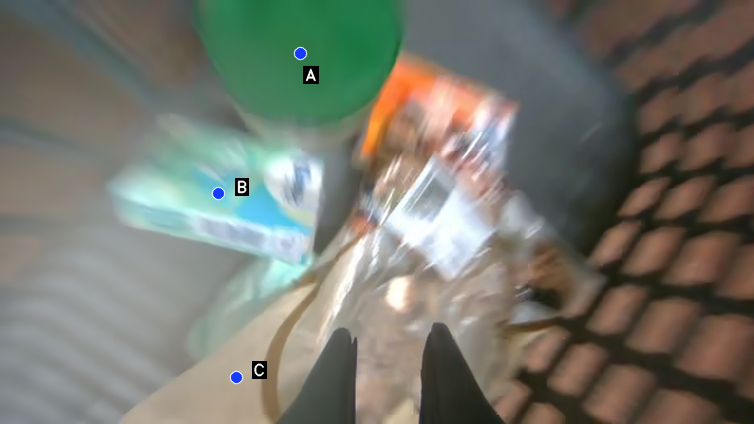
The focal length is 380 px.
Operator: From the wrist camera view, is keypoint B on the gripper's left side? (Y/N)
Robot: Y
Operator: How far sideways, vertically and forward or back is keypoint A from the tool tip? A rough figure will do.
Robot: 0.03 metres left, then 0.06 metres up, then 0.07 metres forward
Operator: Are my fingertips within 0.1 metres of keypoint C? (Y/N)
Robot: Y
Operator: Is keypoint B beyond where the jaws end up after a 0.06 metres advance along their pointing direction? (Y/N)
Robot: Y
